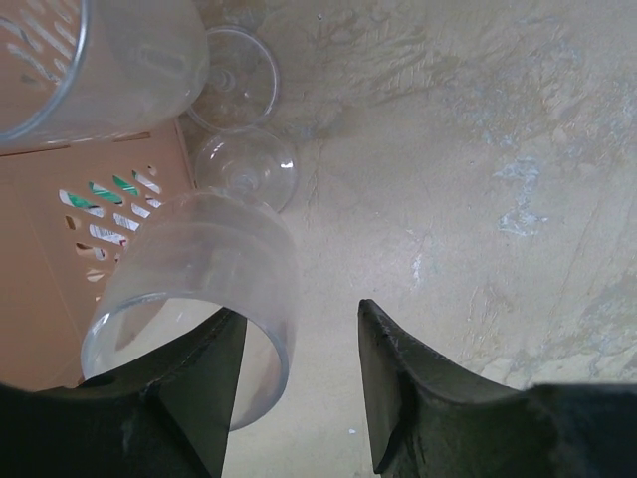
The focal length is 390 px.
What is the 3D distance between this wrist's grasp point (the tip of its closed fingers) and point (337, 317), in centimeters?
16.6

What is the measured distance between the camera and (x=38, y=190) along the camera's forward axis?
128 millimetres

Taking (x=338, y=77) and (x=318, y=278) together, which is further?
(x=318, y=278)

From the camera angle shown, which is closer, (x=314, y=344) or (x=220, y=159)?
(x=220, y=159)

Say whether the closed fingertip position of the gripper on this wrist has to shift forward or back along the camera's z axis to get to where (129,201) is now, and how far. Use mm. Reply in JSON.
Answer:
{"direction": "forward", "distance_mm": 39}

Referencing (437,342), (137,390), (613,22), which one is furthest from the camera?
(437,342)

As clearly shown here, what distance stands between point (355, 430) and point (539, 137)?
0.922 ft

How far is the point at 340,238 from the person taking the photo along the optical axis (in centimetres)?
28.9

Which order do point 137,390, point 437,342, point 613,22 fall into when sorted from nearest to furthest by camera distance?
point 137,390 → point 613,22 → point 437,342

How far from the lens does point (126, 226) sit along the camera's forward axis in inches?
7.10

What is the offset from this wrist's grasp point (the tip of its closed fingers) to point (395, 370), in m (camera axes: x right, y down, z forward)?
(0.023, 0.002, -0.067)

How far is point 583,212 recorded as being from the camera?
28.3 centimetres

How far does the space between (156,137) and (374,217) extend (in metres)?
0.15

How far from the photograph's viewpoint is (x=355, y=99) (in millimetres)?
259

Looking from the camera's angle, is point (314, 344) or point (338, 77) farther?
point (314, 344)

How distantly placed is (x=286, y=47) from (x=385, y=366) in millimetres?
226

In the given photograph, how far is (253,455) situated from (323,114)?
0.30 metres

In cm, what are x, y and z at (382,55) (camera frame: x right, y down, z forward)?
(3.9, -12.2, 25.1)

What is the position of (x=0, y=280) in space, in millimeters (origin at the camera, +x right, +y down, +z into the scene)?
(-92, 11, 109)

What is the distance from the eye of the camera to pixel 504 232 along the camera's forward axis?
0.29 metres

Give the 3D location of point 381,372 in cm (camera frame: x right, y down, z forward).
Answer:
(1.5, 3.3, 9.7)

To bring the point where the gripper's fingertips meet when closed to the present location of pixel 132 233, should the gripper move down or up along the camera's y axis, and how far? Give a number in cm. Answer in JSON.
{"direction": "up", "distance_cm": 2.9}

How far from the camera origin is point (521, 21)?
24.4cm

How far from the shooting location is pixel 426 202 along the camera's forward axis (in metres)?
0.28

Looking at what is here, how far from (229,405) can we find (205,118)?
203 millimetres

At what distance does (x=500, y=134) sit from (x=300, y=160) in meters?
0.14

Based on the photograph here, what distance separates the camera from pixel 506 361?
323 mm
